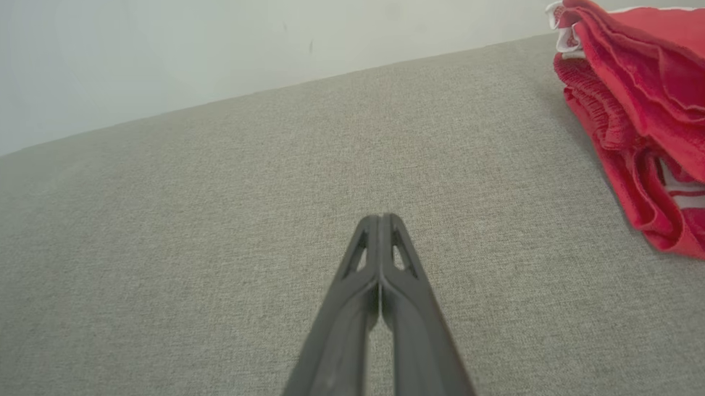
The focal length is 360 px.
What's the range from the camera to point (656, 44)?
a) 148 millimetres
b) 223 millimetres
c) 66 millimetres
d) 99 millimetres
a)
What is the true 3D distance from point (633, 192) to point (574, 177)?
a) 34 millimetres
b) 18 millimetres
a)
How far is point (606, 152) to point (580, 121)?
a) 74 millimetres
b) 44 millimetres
b)
